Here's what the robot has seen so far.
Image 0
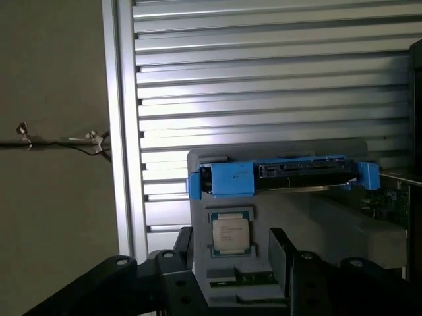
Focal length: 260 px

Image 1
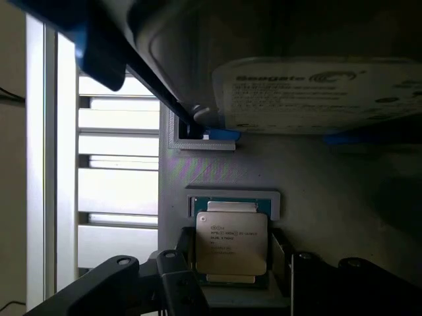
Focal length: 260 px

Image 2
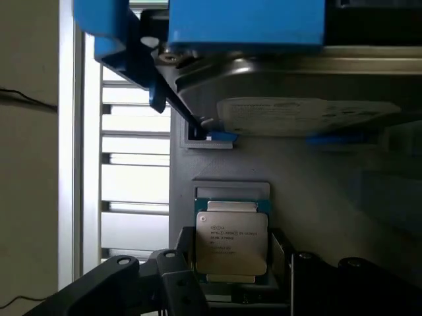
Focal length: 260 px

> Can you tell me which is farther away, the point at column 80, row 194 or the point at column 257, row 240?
The point at column 80, row 194.
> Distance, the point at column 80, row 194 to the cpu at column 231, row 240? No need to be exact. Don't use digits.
One hundred thirty-seven millimetres.
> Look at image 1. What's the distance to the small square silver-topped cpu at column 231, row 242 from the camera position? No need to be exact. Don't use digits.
One hundred forty-six millimetres.
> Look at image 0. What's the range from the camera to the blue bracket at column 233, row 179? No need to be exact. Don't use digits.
One hundred fifty-six millimetres.
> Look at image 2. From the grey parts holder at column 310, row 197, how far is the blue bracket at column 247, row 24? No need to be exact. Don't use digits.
One hundred seventy-three millimetres.
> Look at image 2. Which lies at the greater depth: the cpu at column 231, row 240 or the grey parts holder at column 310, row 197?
The grey parts holder.
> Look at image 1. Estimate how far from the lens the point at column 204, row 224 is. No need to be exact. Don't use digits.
One hundred forty-eight millimetres.
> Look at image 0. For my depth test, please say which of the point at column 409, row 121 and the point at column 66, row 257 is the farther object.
The point at column 66, row 257.
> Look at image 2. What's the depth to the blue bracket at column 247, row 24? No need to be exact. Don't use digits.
Forty-one millimetres.
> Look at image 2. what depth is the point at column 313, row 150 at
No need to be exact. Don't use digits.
One hundred ninety-one millimetres.
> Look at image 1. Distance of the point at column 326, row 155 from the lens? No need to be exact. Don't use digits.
One hundred fifty-eight millimetres.
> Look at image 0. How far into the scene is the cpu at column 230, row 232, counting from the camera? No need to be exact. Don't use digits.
Two hundred ninety-six millimetres.
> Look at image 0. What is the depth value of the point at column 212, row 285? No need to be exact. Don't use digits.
Two hundred ninety-one millimetres.
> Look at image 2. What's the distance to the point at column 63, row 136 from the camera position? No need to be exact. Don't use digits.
Two hundred five millimetres.
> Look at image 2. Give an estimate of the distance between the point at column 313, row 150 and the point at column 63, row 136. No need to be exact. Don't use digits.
One hundred ninety-four millimetres.
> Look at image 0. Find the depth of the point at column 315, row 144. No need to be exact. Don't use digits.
Three hundred ten millimetres.
